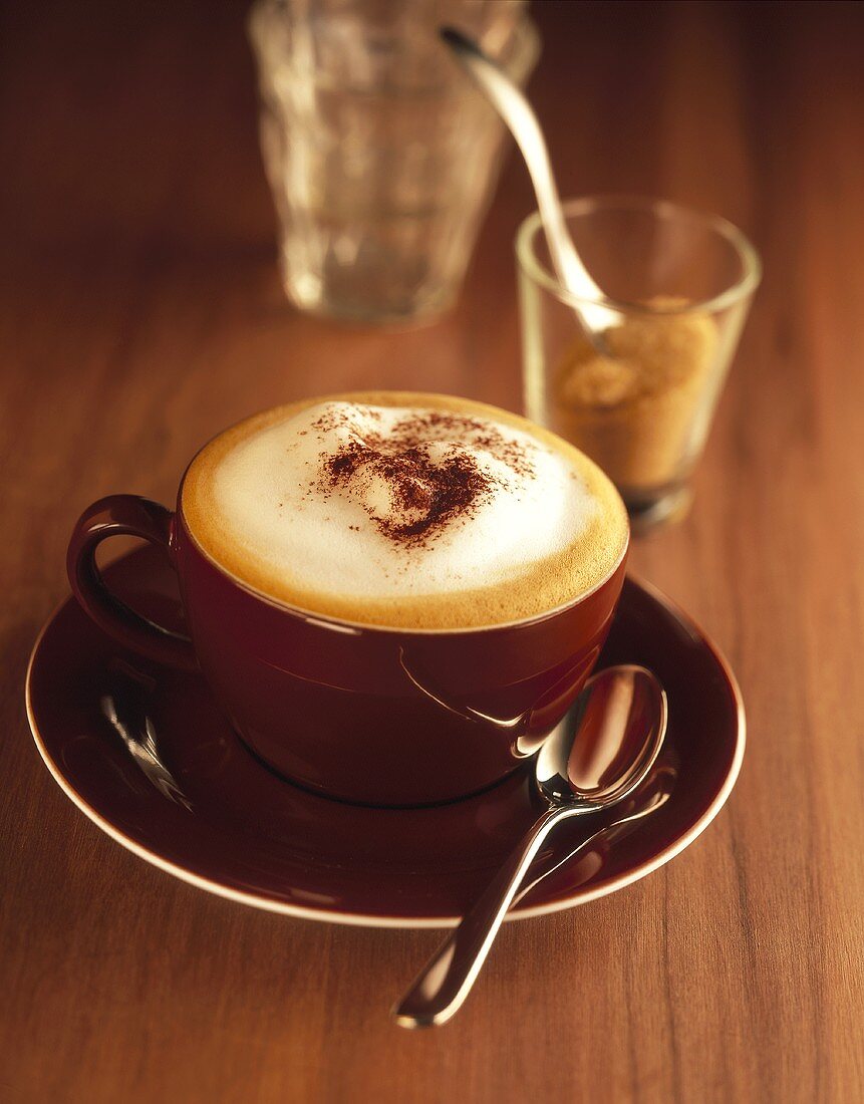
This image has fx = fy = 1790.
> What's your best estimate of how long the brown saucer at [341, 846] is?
I make the brown saucer at [341, 846] about 5.5 inches.
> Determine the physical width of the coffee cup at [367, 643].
I'd put it at 4.3 inches.
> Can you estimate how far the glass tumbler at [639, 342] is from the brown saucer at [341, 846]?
Approximately 7.4 inches.
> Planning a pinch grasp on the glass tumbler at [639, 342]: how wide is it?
About 2.3 inches across.
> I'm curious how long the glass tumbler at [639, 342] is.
It measures roughly 3.6 inches.
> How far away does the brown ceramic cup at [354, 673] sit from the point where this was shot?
The brown ceramic cup at [354, 673] sits about 13.7 inches away.
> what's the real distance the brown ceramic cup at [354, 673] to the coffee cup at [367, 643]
About 0.3 inches, straight-line.
